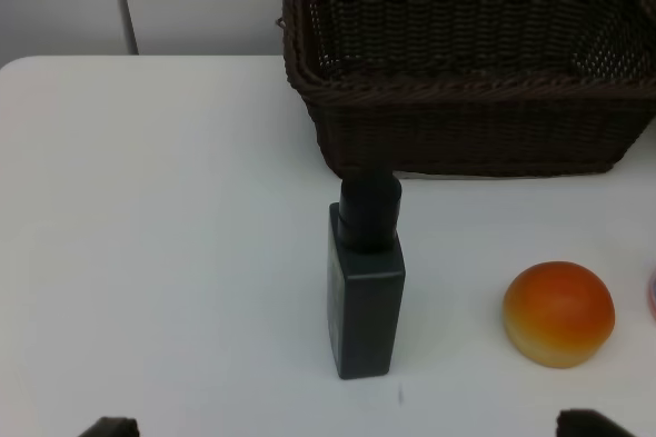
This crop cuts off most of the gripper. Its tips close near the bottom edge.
the dark green rectangular pump bottle @ (366, 284) depth along approach from the fingertips: 211 millimeters.
the dark green rectangular pump bottle @ (366, 284) left or right of hand: Right.
